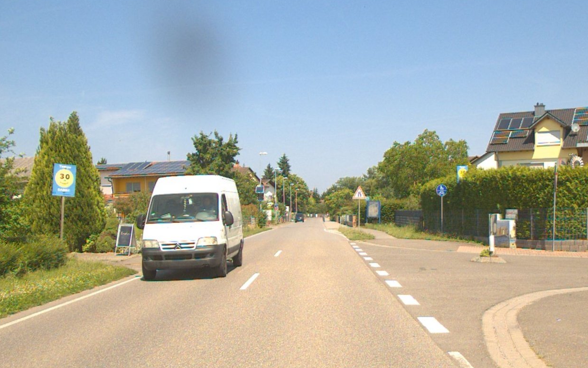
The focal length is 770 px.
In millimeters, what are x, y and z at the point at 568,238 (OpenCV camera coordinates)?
(11238, 2115, 30847)

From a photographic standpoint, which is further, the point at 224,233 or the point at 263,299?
the point at 224,233

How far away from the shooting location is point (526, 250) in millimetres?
30268

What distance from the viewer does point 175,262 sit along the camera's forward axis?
61.1 ft

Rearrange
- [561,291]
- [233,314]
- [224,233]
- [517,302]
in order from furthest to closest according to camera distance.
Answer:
[224,233], [561,291], [517,302], [233,314]

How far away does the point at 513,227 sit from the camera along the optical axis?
32798mm

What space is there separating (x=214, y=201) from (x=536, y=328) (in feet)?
38.8

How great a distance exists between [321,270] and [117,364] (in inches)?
488

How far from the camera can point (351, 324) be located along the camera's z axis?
1045cm

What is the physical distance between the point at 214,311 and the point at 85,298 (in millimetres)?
3824

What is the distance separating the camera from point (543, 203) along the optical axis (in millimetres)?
31365

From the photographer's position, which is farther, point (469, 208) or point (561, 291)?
point (469, 208)

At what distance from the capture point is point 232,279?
1763cm

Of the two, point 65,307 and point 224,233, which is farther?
point 224,233

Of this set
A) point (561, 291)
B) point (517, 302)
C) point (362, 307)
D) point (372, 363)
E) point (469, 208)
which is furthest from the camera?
point (469, 208)

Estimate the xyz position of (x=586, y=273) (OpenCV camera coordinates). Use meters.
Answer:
(7.68, 2.23, 19.70)

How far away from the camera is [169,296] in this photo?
14284mm

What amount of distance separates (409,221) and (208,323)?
49860 mm

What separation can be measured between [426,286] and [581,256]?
45.5 feet

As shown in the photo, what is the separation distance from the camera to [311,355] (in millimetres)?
8146

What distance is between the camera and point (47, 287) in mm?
15054

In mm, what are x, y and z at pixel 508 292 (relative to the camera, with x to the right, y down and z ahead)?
(4158, 2011, 14634)

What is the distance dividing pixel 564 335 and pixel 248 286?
25.2 feet
